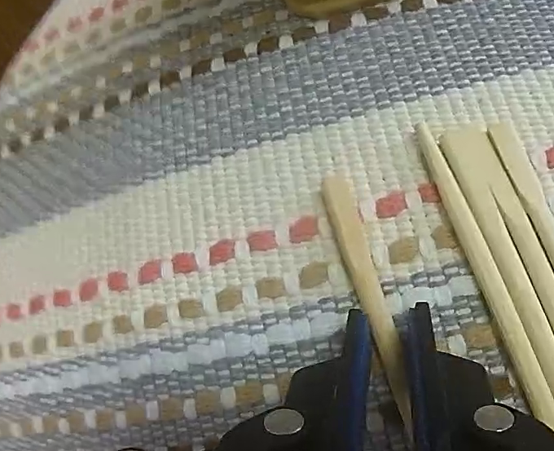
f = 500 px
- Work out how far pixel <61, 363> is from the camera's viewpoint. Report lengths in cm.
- 15.8 cm
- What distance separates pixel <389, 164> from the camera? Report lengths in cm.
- 14.3 cm
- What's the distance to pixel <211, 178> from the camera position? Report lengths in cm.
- 16.0 cm
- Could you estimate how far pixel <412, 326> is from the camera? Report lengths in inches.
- 4.7 in
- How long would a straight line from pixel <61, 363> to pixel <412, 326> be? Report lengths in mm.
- 118 mm
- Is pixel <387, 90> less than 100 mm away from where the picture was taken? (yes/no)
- No
